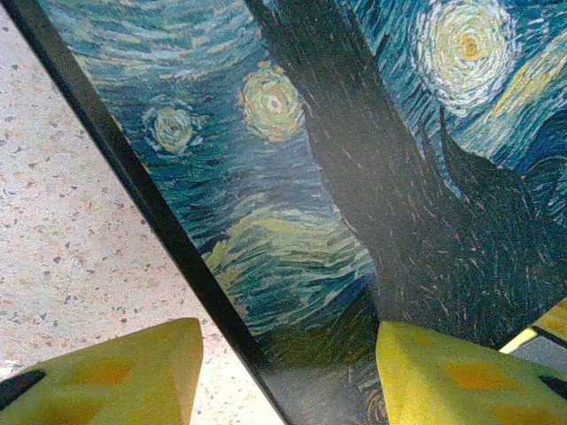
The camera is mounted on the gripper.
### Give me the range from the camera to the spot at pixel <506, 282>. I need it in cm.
roughly 10.6 centimetres

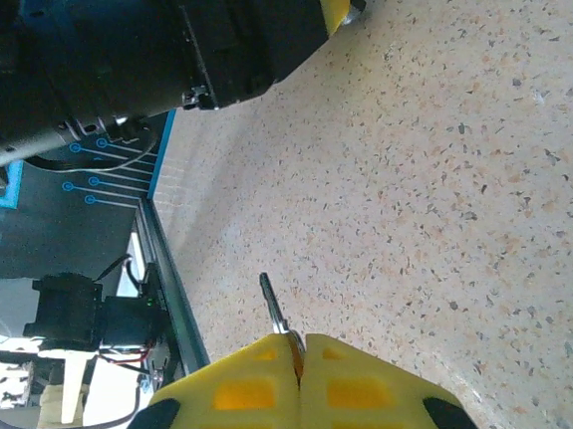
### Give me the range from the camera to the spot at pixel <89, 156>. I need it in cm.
roughly 69.7 centimetres

